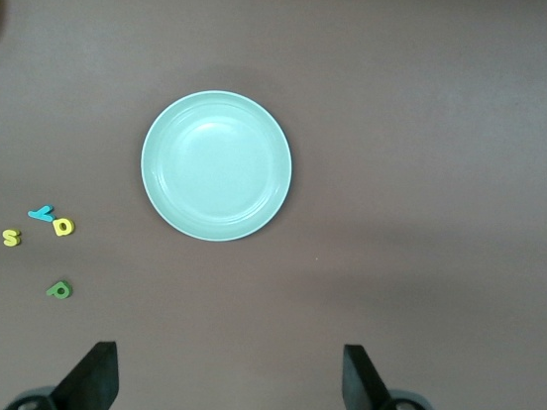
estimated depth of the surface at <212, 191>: 53.3 cm
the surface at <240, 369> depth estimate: 59.3 cm
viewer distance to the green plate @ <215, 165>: 52.6 cm
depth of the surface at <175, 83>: 50.8 cm
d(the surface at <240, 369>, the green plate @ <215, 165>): 32.1 cm
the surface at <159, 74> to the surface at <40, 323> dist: 41.5 cm
